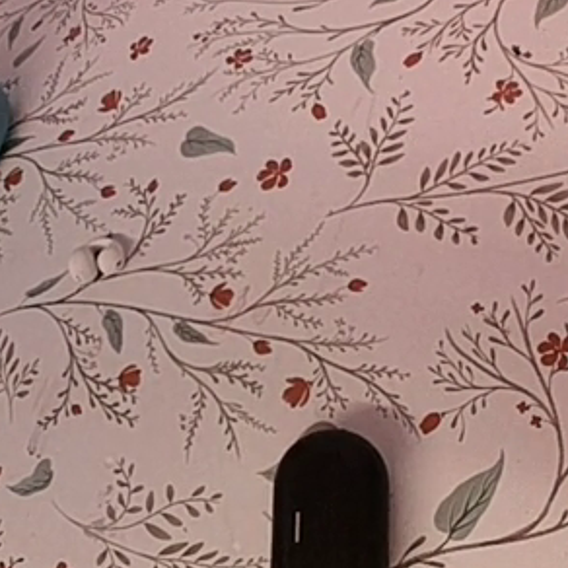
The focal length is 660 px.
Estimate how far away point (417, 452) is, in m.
0.217
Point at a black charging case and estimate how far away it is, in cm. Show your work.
Pixel: (329, 506)
Endpoints: (273, 529), (388, 529)
Span in the image = 388 - 273 = 115 px
True span ≈ 3.7 cm
Distance from the camera = focal length * true span / span in the image = 660 * 3.7 / 115 = 21.2 cm
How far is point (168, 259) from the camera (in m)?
0.298
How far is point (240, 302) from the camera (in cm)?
27.2
